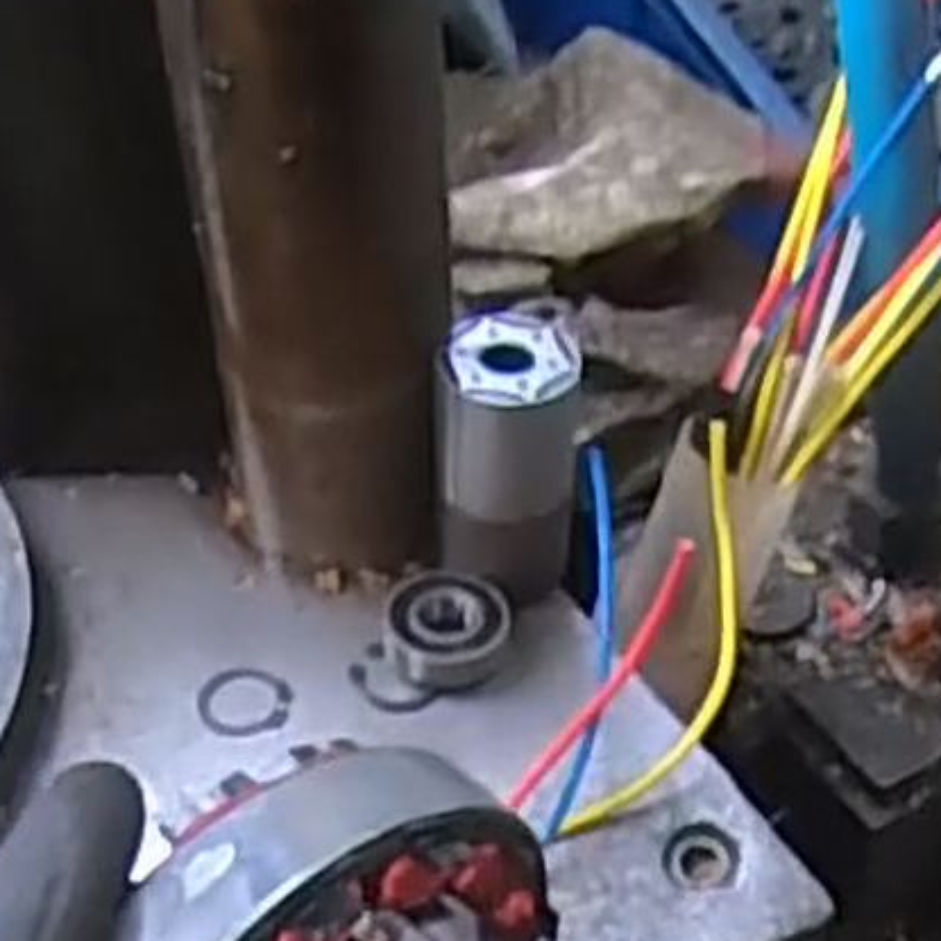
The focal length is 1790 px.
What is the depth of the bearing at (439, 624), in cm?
48.7
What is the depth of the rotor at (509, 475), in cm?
48.3
